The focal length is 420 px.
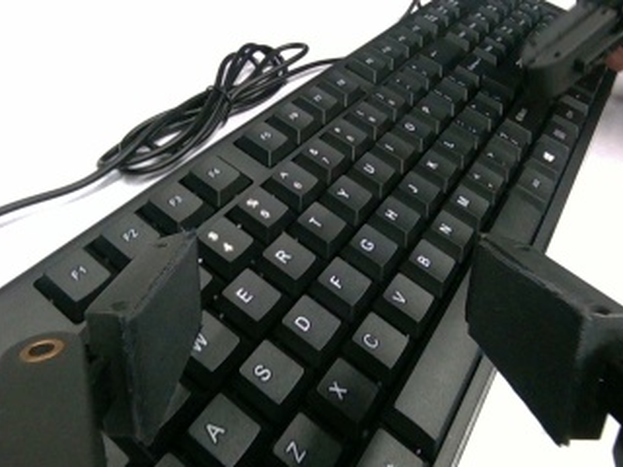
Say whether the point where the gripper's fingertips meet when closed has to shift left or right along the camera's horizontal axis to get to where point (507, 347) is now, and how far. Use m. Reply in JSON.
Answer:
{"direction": "right", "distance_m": 0.033}

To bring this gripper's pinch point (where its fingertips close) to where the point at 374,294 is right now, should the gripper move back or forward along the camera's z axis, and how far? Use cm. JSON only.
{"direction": "forward", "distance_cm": 2.9}

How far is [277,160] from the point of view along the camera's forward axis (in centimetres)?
16.8

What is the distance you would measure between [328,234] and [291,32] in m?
0.177

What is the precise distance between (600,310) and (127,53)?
24.0cm

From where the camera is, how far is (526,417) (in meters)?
0.141

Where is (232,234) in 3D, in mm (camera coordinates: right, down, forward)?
(-26, 0, 138)

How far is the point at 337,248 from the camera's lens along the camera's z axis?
14.9 cm

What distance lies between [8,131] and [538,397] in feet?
0.684

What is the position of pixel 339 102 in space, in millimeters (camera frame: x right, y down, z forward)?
(13, -61, 197)

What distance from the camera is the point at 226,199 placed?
0.493 feet

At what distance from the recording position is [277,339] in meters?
0.125

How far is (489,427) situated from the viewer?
0.136 meters

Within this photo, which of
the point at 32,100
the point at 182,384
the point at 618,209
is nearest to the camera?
the point at 182,384

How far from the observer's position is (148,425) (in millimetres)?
69

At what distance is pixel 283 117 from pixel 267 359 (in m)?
0.104

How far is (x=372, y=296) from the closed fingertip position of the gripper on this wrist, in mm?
35

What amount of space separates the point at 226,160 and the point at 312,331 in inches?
2.98

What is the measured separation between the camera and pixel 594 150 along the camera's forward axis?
0.801 ft

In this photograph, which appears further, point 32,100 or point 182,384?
point 32,100

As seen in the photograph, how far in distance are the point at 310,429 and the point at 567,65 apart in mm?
202

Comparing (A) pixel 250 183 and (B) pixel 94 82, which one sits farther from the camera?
(B) pixel 94 82

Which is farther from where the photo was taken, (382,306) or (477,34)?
(477,34)

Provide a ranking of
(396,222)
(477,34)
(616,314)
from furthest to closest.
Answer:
(477,34), (396,222), (616,314)

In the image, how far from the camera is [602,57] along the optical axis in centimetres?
20.6

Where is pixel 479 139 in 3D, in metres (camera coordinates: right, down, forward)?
(0.080, -0.045, 0.202)

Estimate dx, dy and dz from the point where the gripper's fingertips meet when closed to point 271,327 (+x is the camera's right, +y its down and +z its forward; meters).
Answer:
(-0.018, 0.021, 0.014)
